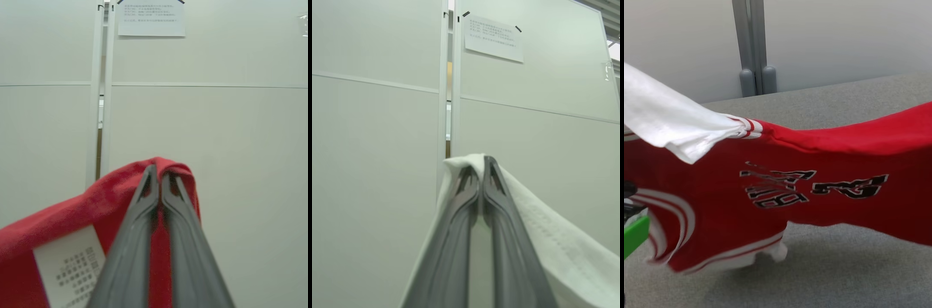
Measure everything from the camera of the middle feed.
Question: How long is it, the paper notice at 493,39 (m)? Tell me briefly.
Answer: Roughly 0.305 m at its longest.

